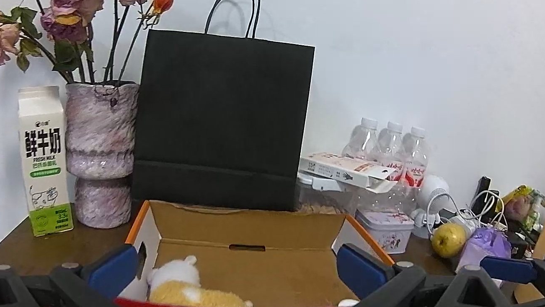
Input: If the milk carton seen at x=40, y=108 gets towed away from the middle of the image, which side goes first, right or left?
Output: left
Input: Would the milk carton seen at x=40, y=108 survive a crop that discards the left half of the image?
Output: no
